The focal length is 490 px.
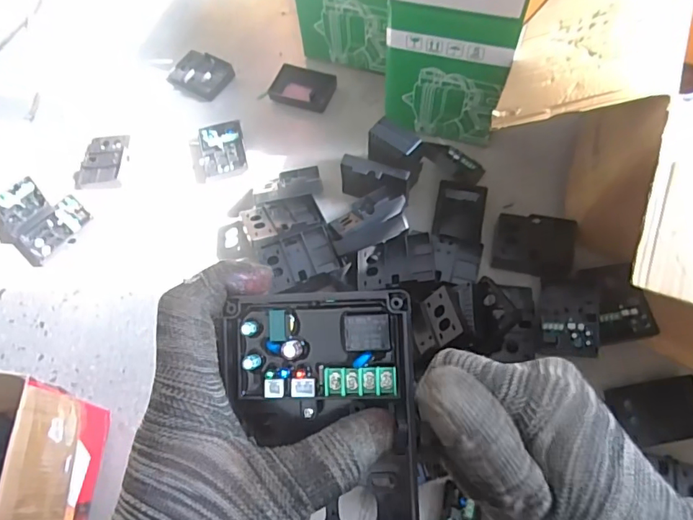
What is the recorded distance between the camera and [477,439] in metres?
0.183

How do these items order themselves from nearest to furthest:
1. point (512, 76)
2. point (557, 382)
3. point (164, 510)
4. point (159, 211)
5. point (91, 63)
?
point (164, 510)
point (557, 382)
point (512, 76)
point (159, 211)
point (91, 63)

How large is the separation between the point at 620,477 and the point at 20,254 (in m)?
0.978

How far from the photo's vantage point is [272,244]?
2.705 ft

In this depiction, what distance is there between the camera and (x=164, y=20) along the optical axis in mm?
1129

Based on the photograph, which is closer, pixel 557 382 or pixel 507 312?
pixel 557 382

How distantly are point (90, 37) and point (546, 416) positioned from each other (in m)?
1.232

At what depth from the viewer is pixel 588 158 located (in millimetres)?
784

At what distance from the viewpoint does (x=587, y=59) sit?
65.4 cm

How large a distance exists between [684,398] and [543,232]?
31.6cm

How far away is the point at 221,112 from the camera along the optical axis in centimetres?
98.6

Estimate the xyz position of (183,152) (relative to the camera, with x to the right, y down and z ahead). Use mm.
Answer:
(-315, -208, 946)

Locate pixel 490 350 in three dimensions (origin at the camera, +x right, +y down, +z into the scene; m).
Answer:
(0.209, 0.132, 0.713)

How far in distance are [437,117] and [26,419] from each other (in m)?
0.781

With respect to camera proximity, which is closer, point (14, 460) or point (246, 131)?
point (14, 460)

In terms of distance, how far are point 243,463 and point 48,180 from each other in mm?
915

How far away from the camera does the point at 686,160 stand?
1.674 ft

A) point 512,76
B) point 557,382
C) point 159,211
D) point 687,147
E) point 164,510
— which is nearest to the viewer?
point 164,510

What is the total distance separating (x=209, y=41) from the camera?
1101 mm

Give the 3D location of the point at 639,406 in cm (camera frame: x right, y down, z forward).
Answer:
(43.3, 21.6, 72.4)

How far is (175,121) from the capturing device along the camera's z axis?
98.5cm

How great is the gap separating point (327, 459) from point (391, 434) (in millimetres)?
31
